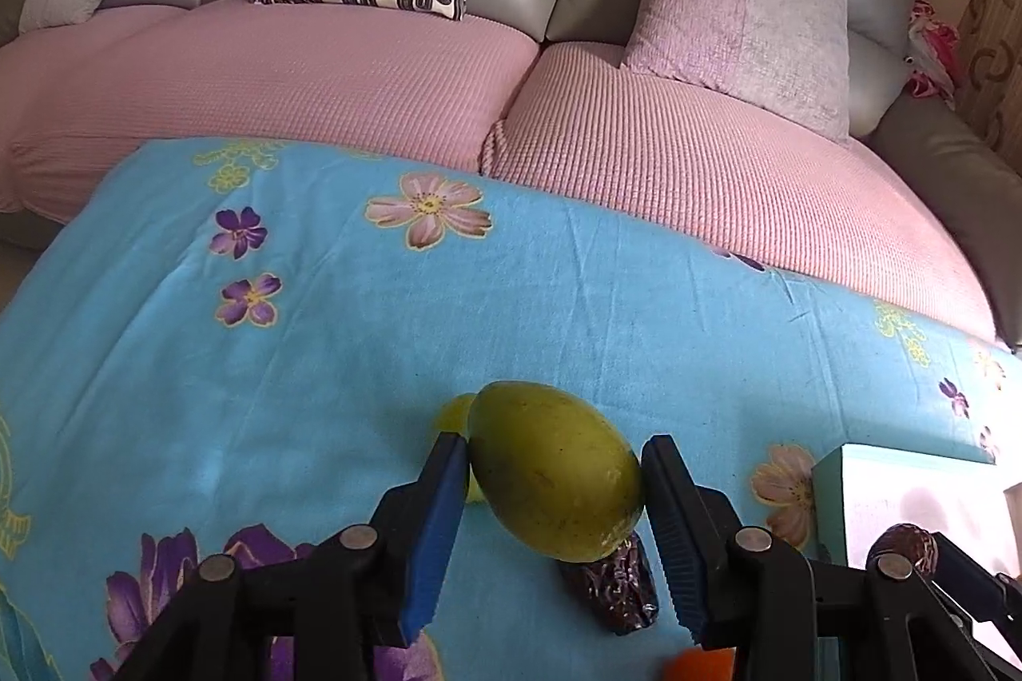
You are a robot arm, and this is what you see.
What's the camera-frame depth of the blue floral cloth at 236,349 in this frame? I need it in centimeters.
22.4 centimeters.

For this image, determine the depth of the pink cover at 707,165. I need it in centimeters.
47.6 centimeters.

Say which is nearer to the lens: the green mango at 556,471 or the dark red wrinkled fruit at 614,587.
The green mango.

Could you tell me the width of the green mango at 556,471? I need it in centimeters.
3.6 centimeters.

